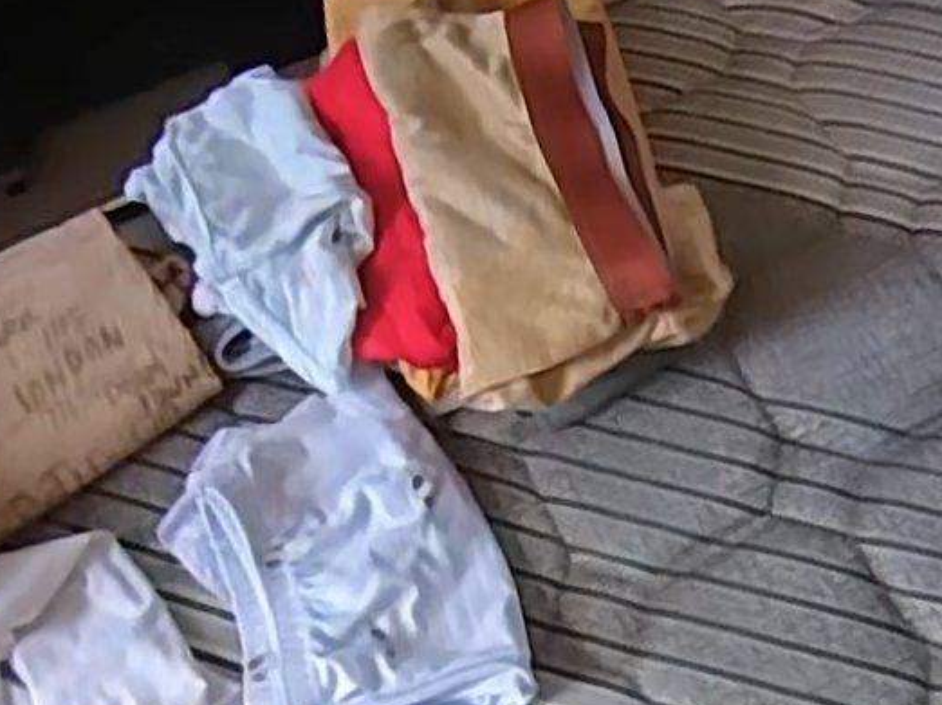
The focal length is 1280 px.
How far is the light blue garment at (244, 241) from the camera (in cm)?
66.0
